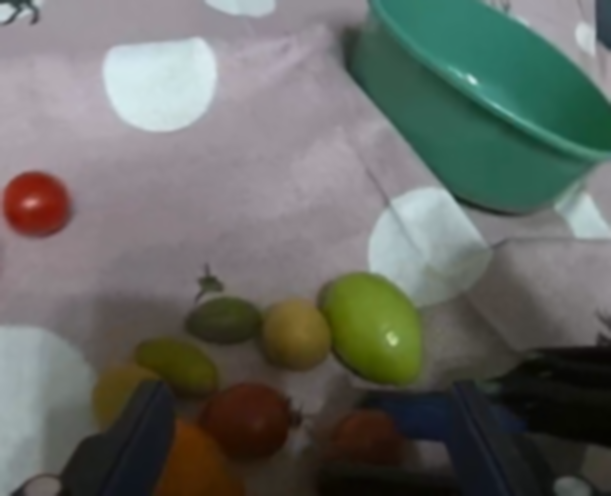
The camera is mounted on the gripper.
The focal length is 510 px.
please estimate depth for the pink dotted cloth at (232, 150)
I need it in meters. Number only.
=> 0.26
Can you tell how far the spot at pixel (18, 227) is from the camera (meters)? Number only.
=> 0.19
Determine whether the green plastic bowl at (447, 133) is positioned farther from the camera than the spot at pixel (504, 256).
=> Yes
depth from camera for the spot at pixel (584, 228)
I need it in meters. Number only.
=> 0.34
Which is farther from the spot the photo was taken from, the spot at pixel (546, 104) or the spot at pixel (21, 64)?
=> spot at pixel (546, 104)
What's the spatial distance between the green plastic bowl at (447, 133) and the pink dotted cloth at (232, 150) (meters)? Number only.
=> 0.12
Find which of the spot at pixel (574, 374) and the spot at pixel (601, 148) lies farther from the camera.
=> spot at pixel (601, 148)
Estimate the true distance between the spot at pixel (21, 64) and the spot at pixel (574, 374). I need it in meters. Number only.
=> 0.30
